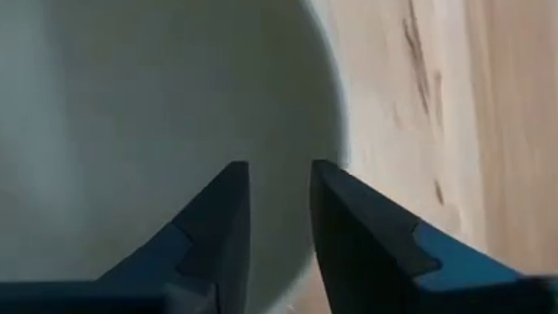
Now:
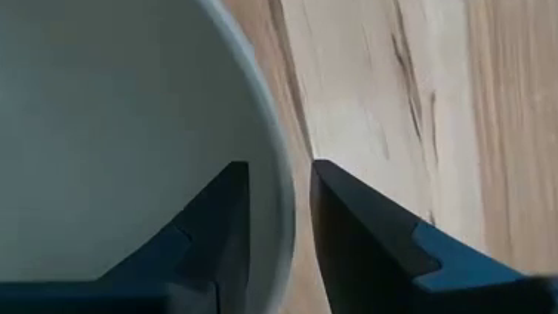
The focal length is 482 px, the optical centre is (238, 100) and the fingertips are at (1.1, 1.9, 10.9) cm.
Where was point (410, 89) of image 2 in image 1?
[419, 68]
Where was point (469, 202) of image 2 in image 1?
[470, 172]
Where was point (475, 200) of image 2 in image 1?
[475, 170]
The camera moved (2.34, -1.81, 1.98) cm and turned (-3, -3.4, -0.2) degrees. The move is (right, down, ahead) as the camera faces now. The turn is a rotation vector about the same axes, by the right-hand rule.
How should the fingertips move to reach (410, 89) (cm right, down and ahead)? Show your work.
In image 1: (419, 68)
Lens distortion: small
Corrected for the turn = (419, 68) rotated by (3, 3.4, 0.2) degrees = (454, 42)
Shift in y = 42 - 89 = -47 px
Pixels from centre = 42 - 100 = -58 px
Depth = (focal length * move down - pixels from centre * move ahead) / shift = (482 * (-1.81) - (-58) * 1.98) / (-47) = (-872.42 - (-114.84)) / (-47) = -757.58 / (-47) = 16.1 cm
Right of the camera = (x - centre x) * depth / focal length = (410 - 238) * 16.1 / 482 = 5.7 cm
Down from the camera = (y - centre y) * depth / focal length = (89 - 100) * 16.1 / 482 = -0.4 cm
Offset = (right, down, depth) - fingertips = (5.7, -0.4, 16.1) - (1.1, 1.9, 10.9) = (4.6, -2.3, 5.2) cm
Would the fingertips close on that exact spot? no
